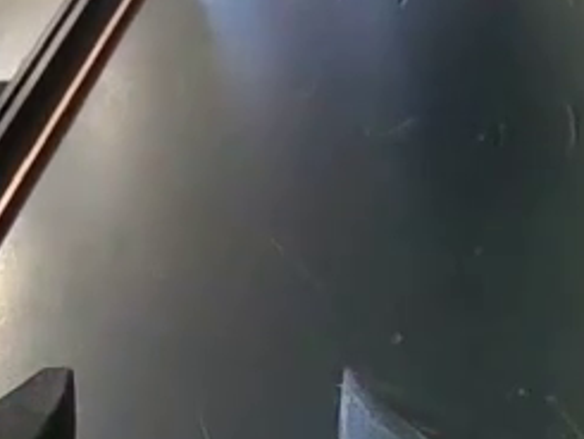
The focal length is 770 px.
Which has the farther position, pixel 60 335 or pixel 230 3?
pixel 230 3

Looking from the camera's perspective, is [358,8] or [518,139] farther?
[358,8]

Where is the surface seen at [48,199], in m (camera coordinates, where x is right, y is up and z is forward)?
(-0.112, 0.010, 0.347)

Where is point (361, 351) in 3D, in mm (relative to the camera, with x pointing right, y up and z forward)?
(21, -42, 249)

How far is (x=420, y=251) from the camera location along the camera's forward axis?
0.265 meters

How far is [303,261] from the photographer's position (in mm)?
278

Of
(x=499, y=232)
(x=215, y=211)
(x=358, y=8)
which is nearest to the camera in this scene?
(x=499, y=232)

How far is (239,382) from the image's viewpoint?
0.255 meters

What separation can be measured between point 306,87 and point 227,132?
3.8 cm

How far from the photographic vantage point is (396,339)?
24.8 cm

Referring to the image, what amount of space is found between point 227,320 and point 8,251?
12.4 cm

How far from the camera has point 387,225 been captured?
10.87 inches

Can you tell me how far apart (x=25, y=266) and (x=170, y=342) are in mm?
91

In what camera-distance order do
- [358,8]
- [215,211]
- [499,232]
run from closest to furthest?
[499,232] → [215,211] → [358,8]

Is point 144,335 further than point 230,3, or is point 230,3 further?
point 230,3

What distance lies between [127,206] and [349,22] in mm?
125

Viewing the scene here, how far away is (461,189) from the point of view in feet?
0.904

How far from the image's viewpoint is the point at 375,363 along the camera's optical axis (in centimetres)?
24.5

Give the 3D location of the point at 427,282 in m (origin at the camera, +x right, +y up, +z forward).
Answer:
(0.042, -0.020, 0.257)

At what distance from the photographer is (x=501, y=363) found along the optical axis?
23.3cm

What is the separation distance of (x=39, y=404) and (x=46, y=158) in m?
0.300

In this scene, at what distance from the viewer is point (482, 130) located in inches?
11.37

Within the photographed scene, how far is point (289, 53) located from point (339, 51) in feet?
0.079
